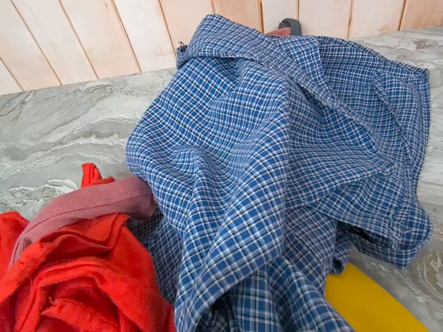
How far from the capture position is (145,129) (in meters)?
0.29

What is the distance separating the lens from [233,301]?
0.17 metres

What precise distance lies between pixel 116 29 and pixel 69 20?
0.219ft

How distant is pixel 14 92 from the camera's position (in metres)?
0.59

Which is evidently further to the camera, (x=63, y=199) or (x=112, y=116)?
(x=112, y=116)

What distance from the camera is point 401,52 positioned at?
434 mm

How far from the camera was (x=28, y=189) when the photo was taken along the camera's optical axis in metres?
0.42

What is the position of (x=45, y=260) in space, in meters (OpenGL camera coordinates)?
(-0.099, -0.050, -0.186)

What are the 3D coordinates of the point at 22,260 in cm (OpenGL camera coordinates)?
(-10.2, -4.6, -16.9)

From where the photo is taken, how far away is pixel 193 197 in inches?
8.24

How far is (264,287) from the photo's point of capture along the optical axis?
0.17 meters

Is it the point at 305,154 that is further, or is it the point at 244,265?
the point at 305,154

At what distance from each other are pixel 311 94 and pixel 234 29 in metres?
0.10

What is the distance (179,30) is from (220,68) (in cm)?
23.5

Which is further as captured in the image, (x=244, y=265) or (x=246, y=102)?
(x=246, y=102)

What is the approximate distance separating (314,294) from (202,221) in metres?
0.07

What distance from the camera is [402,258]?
0.23m

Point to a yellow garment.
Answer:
[373,314]
